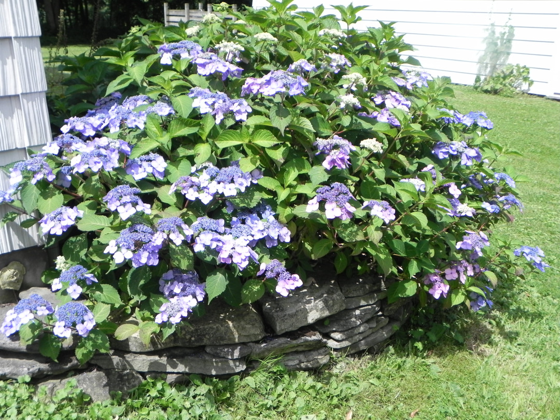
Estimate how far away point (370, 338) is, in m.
2.75
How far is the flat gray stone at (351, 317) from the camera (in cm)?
263.1
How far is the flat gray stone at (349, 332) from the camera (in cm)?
262.9
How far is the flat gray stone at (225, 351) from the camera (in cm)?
235.7
